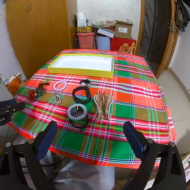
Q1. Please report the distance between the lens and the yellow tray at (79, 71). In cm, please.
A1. 33.6 centimeters

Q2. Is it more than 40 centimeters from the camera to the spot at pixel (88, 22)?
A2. yes

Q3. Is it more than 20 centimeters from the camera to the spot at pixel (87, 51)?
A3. yes

